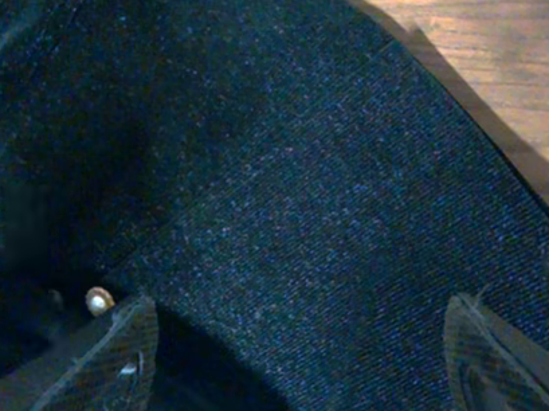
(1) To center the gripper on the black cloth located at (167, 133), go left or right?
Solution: left
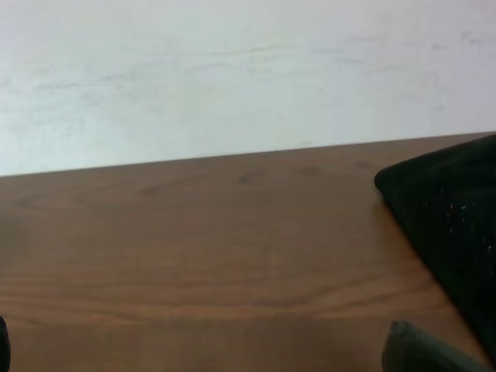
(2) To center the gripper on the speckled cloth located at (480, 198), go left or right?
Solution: right
